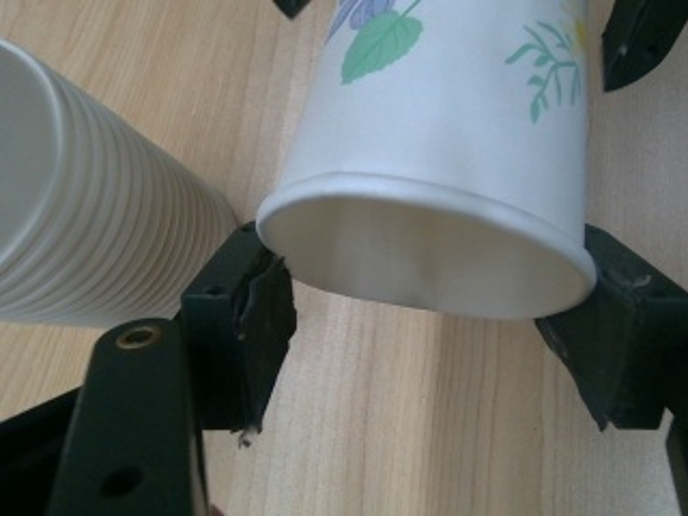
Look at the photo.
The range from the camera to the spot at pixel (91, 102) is 137 mm.
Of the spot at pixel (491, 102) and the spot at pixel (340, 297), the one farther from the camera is the spot at pixel (340, 297).
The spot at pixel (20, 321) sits 142 mm from the camera.
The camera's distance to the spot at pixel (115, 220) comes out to 134 mm.
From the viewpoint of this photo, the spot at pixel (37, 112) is 115 mm away.
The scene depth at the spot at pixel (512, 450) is 168 mm.
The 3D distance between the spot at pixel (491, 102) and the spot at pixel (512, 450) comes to 149 mm.
